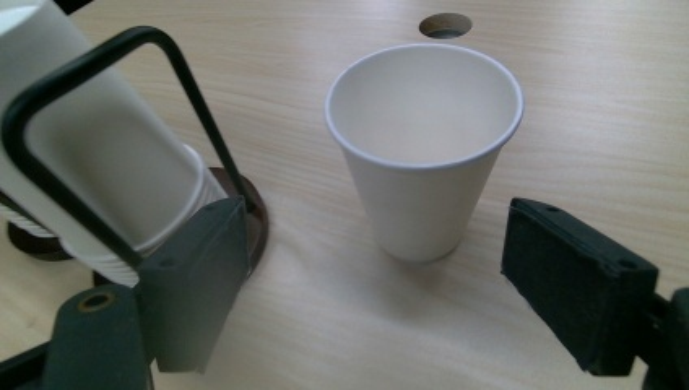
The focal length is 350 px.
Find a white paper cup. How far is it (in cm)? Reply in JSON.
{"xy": [424, 101], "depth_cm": 17.6}
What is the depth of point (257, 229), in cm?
20.7
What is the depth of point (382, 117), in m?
0.178
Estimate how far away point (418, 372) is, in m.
0.156
